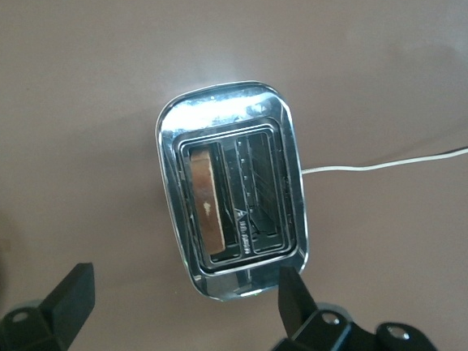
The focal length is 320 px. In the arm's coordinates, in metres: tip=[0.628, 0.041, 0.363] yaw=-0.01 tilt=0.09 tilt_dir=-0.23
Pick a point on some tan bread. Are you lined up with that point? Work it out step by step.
Tan bread: at (203, 185)
Going straight down, the gripper lands at: (184, 189)
Offset right in the picture ≈ 0.019 m
Offset up in the picture ≈ 0.012 m
Picture right, in the arm's axes = (cos(yaw), sin(yaw)) = (cos(-0.01), sin(-0.01)) = (1.000, -0.010)
Picture up, in the arm's axes = (-sin(yaw), cos(yaw)) = (0.010, 1.000)
Move = offset right × picture right + offset up × picture up = 0.019 × (1.000, -0.010) + 0.012 × (0.010, 1.000) = (0.019, 0.012) m
Target = tip + move = (0.628, 0.041) + (0.019, 0.012) = (0.647, 0.053) m
Length of the move = √(0.019² + 0.012²) = 0.022 m
Lined up (within 0.02 m)? 0.022 ≥ 0.02, so no
